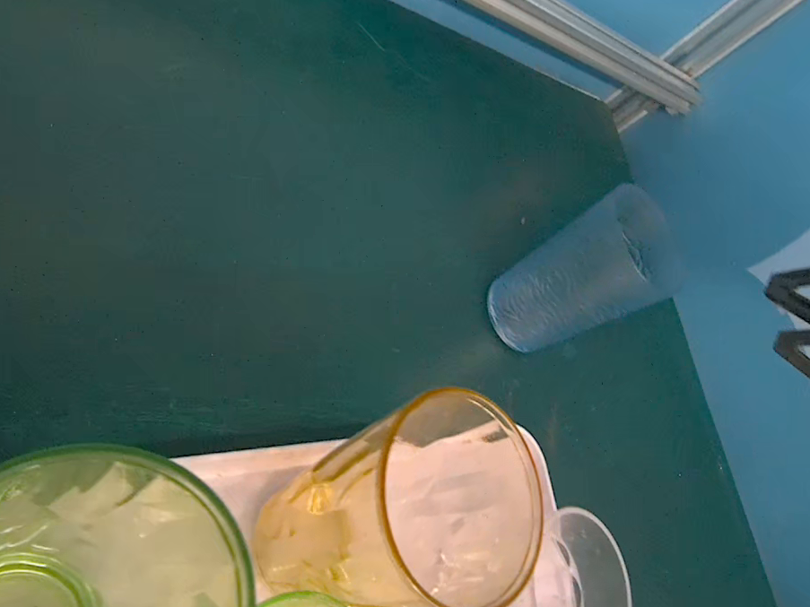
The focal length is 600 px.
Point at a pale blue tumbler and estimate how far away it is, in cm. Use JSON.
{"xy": [604, 269], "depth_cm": 40.6}
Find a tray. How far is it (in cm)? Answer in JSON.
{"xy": [245, 474], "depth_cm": 30.8}
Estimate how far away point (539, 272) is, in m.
0.447
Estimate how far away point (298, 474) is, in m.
0.328
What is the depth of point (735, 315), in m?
0.688
